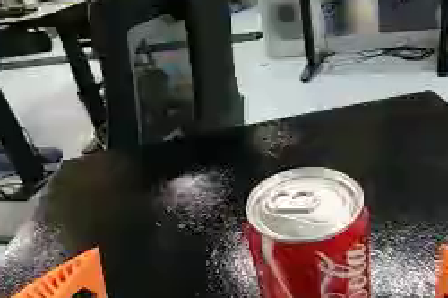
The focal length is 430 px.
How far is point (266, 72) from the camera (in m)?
3.246
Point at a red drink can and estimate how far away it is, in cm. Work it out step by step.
Pixel: (307, 230)
Opposite edges: (258, 277), (369, 274)
Size in the image = √((369 − 258)² + (277 − 274)²) = 111 px
Physical size ≈ 5.1 cm
Distance from the camera = focal length × physical size ÷ size in the image = 430 × 5.1 ÷ 111 = 19.8 cm
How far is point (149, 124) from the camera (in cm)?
69.7
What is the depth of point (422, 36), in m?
2.924
